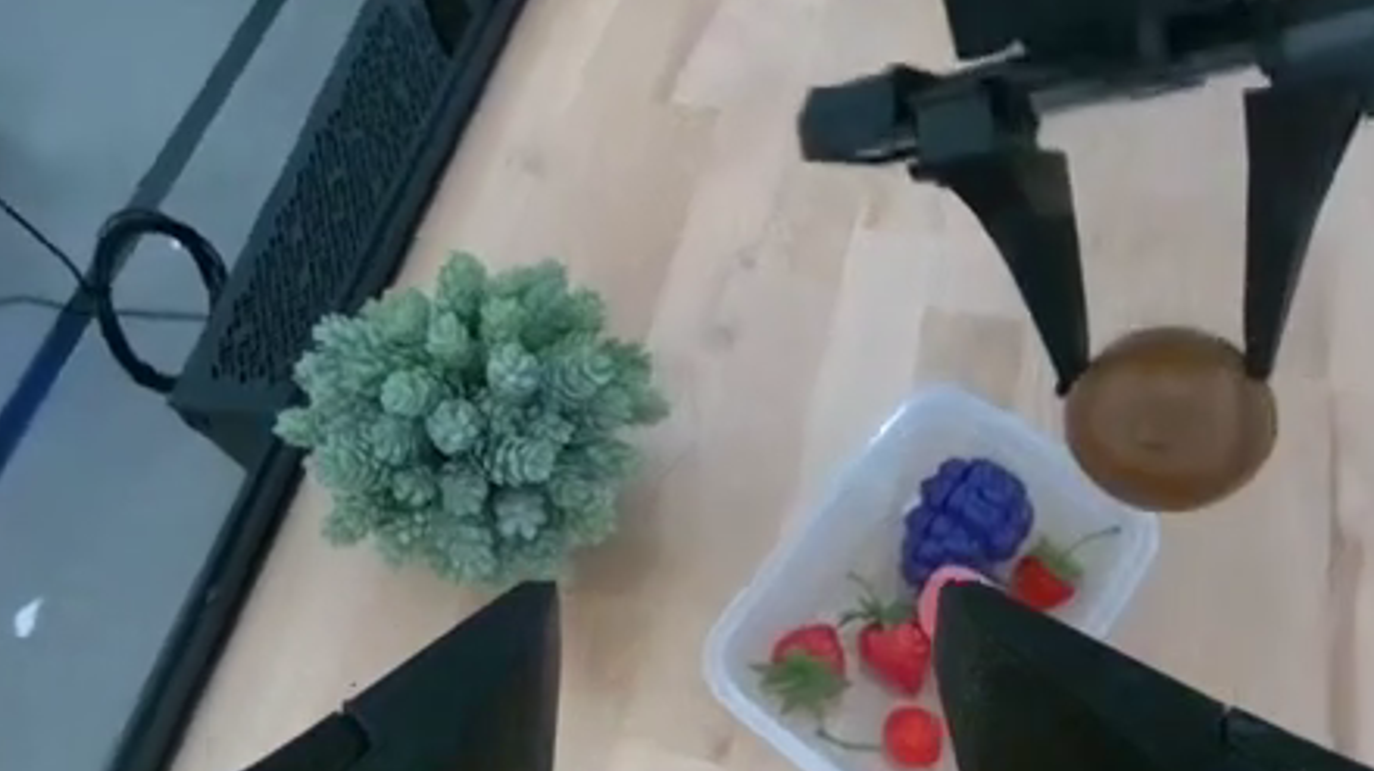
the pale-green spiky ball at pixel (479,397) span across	5.5 in
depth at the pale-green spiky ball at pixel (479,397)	15.8 in
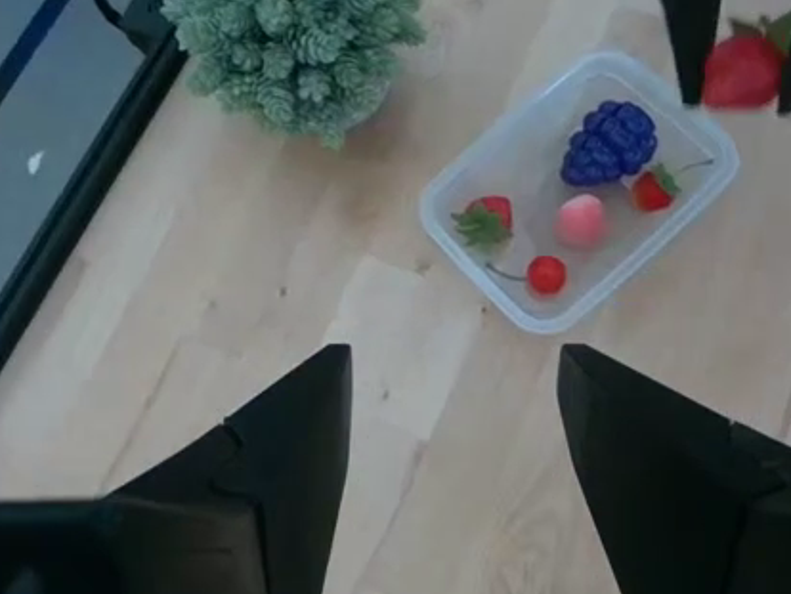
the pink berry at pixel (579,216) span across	1.2 in
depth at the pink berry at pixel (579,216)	15.4 in
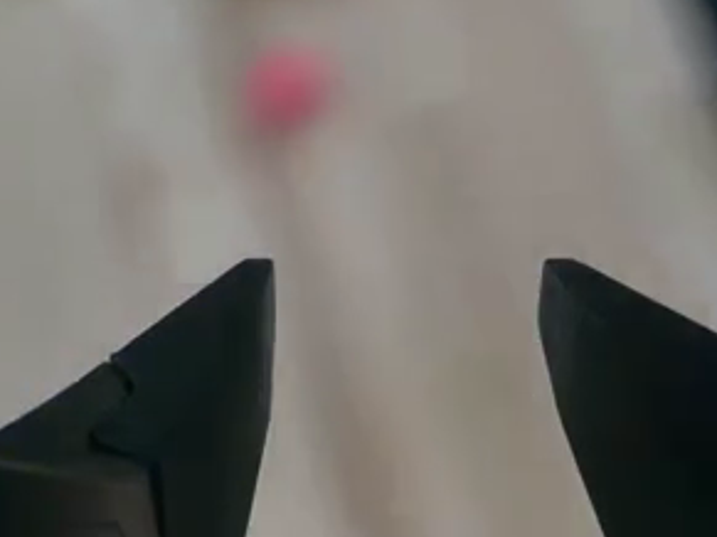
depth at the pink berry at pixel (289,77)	12.1 in
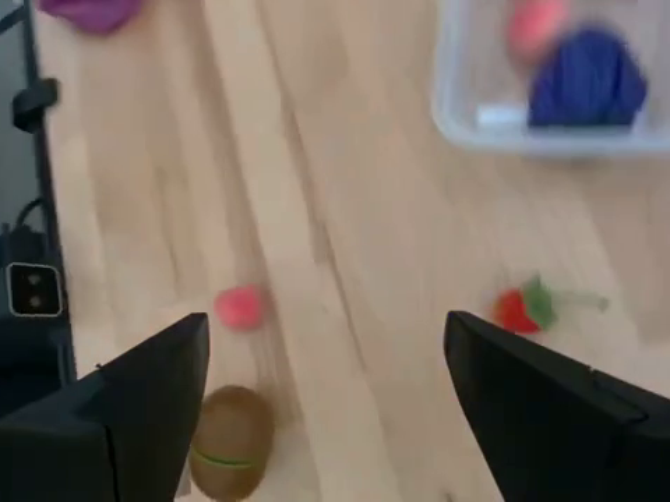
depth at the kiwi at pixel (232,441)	10.1 in
